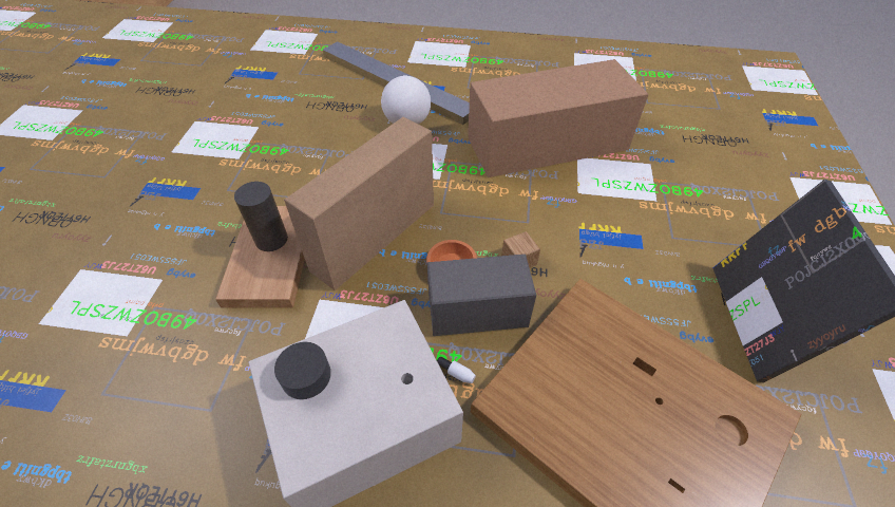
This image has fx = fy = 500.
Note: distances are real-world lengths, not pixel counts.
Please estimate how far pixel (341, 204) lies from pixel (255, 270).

5.2 inches

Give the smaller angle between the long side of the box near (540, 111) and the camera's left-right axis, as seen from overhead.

16 degrees

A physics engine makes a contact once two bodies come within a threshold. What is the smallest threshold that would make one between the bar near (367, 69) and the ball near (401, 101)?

0.6 inches

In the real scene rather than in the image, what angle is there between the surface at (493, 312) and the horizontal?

90 degrees

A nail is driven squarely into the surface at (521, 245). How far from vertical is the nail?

0 degrees

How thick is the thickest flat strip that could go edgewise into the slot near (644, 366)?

0.4 inches

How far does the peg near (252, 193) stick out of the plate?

2.7 inches

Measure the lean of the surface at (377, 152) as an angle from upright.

90 degrees

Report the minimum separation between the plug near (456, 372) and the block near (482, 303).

1.0 inches

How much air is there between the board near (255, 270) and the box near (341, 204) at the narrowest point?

0.3 inches

